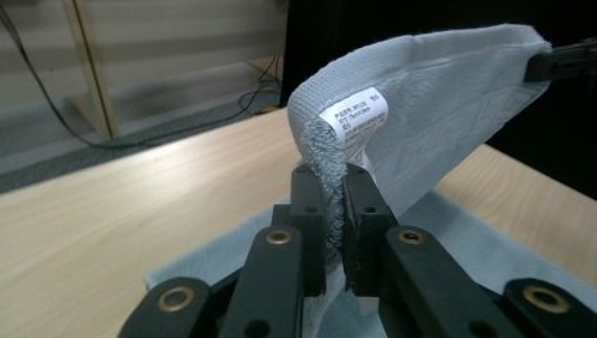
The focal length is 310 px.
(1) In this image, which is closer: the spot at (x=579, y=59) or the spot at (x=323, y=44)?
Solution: spot at (x=579, y=59)
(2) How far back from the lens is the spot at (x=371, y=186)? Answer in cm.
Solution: 8.9
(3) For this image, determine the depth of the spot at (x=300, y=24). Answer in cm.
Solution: 136.1
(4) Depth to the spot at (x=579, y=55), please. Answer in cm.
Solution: 26.0
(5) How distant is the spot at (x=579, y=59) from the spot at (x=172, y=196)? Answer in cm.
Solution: 40.9
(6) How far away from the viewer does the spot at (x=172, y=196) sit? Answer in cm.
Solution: 34.3
